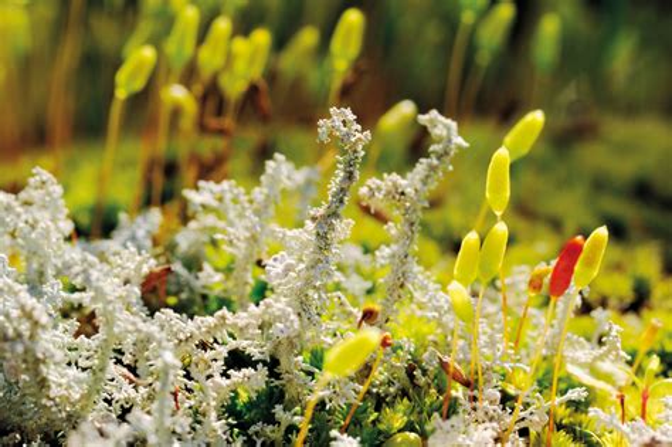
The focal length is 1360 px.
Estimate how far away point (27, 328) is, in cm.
6.3
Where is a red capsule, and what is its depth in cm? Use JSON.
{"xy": [564, 267], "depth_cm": 6.6}
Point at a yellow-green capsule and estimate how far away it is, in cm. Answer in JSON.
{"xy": [498, 182], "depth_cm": 6.8}
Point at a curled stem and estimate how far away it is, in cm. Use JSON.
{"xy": [363, 390], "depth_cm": 6.7}
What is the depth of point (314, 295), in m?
0.070
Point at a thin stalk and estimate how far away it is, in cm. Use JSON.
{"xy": [107, 162], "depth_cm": 10.3}
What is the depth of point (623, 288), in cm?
11.2
